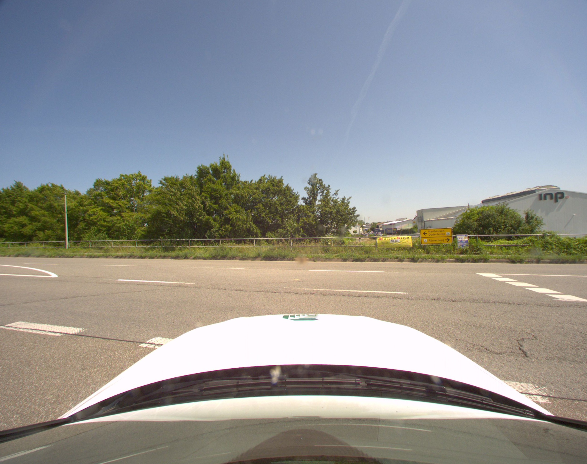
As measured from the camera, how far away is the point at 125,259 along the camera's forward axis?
15.9 metres

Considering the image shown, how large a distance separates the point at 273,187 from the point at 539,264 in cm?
1783

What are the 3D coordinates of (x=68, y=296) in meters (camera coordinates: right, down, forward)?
(-5.84, 1.66, 5.60)

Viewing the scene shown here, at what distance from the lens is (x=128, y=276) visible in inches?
328

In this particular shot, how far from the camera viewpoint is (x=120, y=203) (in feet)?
79.4

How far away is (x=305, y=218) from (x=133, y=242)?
1736cm

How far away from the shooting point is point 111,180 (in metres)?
25.6

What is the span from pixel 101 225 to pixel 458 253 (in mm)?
31059

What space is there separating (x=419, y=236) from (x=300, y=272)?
32.0 feet

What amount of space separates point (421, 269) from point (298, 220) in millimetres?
11728

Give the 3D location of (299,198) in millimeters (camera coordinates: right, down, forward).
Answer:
(215, -3082, 21213)

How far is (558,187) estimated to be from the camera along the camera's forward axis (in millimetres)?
38848

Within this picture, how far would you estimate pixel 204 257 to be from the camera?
14710 mm

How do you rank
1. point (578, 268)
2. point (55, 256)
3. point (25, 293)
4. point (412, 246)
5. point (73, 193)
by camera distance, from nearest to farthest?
point (25, 293)
point (578, 268)
point (412, 246)
point (55, 256)
point (73, 193)

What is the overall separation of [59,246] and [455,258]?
120 ft

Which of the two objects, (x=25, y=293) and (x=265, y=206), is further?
(x=265, y=206)

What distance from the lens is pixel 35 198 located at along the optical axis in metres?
30.0

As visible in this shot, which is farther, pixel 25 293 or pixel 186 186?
pixel 186 186

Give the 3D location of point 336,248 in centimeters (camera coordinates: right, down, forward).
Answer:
(280, 122, 1567)

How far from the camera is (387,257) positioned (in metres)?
12.0

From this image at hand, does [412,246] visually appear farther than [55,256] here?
No

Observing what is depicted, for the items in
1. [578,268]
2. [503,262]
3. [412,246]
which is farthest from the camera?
[412,246]

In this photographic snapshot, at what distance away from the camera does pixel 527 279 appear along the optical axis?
657cm
